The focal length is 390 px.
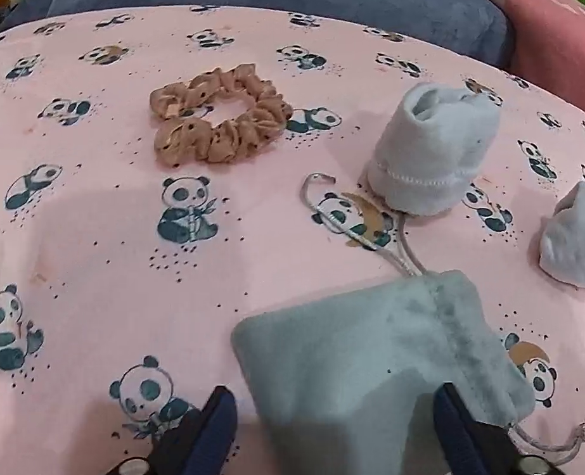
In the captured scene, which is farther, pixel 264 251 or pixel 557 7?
pixel 557 7

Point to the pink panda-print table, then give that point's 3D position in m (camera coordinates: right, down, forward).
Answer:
[47, 257], at (-0.103, 0.005, 0.140)

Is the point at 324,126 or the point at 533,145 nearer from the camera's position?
the point at 324,126

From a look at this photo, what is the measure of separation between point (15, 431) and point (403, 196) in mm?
179

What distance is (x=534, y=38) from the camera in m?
0.50

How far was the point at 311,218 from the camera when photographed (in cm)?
16.6

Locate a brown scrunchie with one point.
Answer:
(218, 114)

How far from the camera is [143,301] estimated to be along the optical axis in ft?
0.44

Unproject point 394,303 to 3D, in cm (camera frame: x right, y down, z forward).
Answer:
(3.6, 2.3, 13.3)

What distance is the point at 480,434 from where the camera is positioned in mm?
79

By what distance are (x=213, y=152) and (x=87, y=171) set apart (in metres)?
0.06

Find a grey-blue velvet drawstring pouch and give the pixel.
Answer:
[370, 384]

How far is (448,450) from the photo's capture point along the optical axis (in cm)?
9.3

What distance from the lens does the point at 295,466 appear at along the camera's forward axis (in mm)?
106

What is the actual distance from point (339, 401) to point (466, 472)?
0.05 metres

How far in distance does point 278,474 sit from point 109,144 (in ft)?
0.55

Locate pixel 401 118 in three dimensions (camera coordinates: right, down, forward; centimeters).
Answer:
(4.0, -4.6, 14.0)

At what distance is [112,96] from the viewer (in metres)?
0.21

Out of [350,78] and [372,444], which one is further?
[350,78]

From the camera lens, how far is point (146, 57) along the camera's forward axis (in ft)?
0.77
